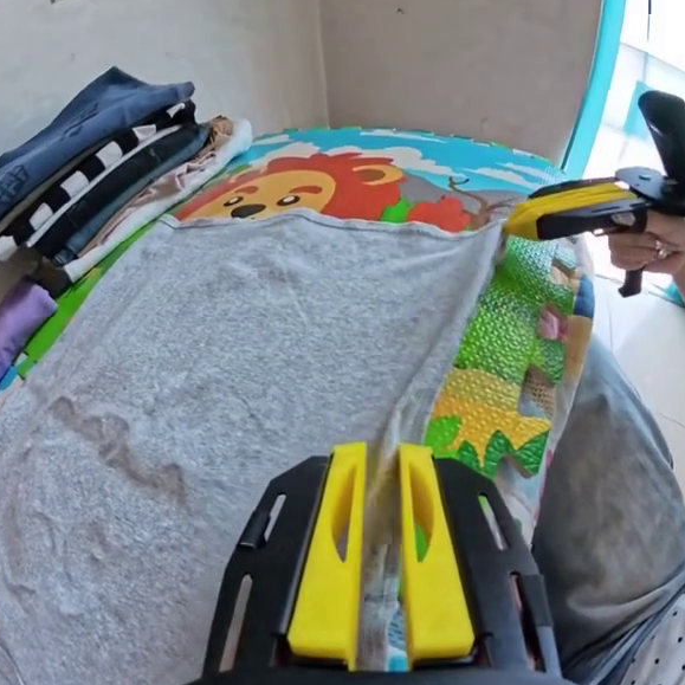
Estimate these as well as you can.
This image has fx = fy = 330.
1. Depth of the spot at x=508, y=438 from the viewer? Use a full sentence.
Along the camera's viewing axis, the spot at x=508, y=438 is 237 mm out.
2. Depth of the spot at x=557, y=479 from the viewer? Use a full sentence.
Along the camera's viewing axis, the spot at x=557, y=479 is 398 mm out.
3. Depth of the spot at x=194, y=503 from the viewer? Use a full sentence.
Along the camera's viewing axis, the spot at x=194, y=503 is 229 mm out.
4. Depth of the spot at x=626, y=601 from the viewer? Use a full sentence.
Along the camera's viewing axis, the spot at x=626, y=601 is 262 mm out.
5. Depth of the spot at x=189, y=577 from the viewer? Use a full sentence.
Along the camera's viewing axis, the spot at x=189, y=577 is 193 mm out.
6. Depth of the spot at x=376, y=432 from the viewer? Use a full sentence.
Along the camera's viewing axis, the spot at x=376, y=432 is 244 mm out.
